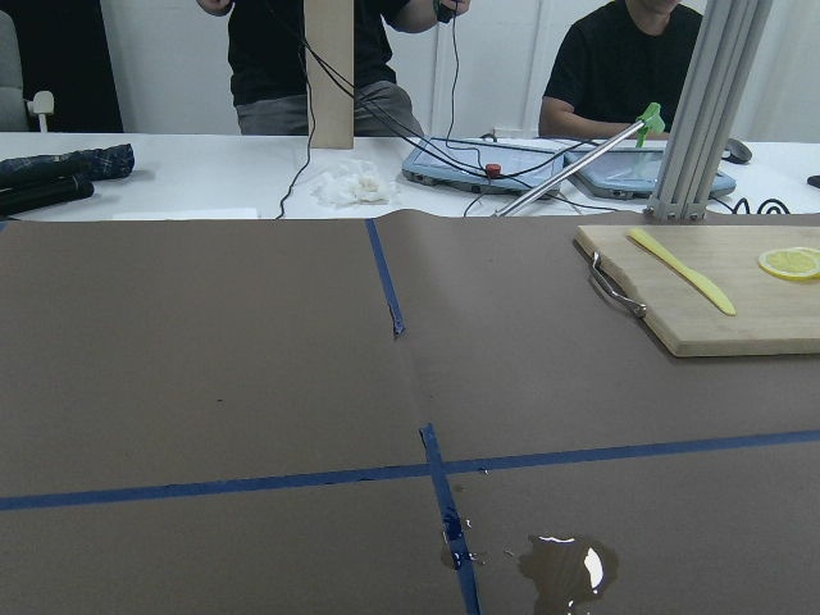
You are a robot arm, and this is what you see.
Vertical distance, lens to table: 29.5 centimetres
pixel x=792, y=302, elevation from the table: 1.6 centimetres
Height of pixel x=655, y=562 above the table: 0.0 centimetres
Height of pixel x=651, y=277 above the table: 1.7 centimetres
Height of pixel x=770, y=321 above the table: 1.7 centimetres
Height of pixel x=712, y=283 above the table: 2.0 centimetres
